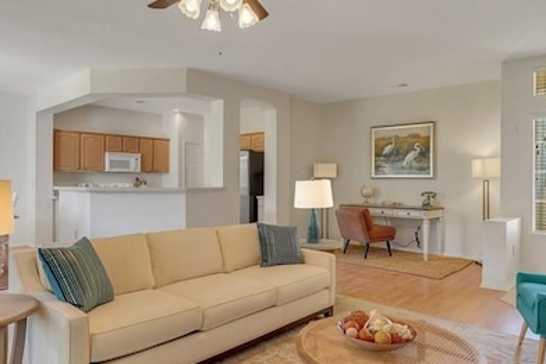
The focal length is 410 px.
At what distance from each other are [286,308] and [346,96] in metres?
4.99

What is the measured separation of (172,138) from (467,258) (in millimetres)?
6083

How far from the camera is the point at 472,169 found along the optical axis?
5821 mm

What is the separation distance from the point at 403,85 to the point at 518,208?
2.50 meters

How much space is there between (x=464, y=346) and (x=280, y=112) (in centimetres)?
516

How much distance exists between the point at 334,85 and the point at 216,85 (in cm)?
189

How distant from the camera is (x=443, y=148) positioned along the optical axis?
6.44 metres

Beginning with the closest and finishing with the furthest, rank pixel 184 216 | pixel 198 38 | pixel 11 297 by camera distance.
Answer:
pixel 11 297 → pixel 198 38 → pixel 184 216

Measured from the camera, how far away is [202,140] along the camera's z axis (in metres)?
9.15

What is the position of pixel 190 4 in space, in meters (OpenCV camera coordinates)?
(-0.47, -1.00, 2.27)

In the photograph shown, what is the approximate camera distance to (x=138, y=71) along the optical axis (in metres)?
5.16

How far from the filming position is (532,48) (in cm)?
442

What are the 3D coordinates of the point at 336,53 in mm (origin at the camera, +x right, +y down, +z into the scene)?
(717, -1457, 4595)

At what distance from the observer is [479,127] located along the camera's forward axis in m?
6.09

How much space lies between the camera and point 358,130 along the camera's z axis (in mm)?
7397

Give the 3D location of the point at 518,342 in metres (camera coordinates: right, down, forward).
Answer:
(1.78, 1.16, 2.98)

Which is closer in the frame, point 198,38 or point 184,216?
point 198,38

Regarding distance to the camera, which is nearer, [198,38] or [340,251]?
[198,38]

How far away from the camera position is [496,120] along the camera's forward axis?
234 inches

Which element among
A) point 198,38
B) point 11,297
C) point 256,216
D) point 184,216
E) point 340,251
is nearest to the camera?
point 11,297

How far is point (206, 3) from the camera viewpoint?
331 centimetres

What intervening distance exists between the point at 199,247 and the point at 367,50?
286 cm

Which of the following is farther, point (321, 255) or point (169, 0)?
point (321, 255)
